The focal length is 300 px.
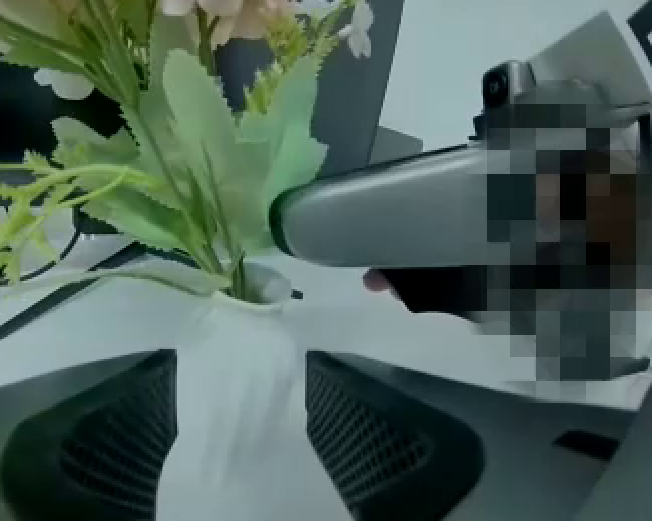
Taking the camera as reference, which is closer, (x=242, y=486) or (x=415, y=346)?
(x=242, y=486)

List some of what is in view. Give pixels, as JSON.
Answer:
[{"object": "slim white vase", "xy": [248, 504]}]

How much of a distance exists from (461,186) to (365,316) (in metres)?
0.308

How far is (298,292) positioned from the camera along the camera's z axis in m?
0.380

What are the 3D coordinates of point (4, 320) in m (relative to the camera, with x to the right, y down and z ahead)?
(-0.268, 0.066, 0.168)

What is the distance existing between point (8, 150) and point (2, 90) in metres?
0.050

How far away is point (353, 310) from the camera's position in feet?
1.249

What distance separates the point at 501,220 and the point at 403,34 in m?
0.798

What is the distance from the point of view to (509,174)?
0.254ft

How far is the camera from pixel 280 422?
21.2 centimetres

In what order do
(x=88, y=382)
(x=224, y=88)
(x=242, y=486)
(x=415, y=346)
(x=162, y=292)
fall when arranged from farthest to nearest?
1. (x=415, y=346)
2. (x=162, y=292)
3. (x=224, y=88)
4. (x=242, y=486)
5. (x=88, y=382)

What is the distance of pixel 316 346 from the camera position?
11.70 inches

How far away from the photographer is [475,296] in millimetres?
143

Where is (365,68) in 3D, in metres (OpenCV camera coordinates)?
(0.064, -0.247, 0.356)

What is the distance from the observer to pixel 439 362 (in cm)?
33.2

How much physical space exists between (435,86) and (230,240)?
0.910 m

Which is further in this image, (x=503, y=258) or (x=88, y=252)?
(x=88, y=252)

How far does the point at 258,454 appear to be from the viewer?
0.186 m
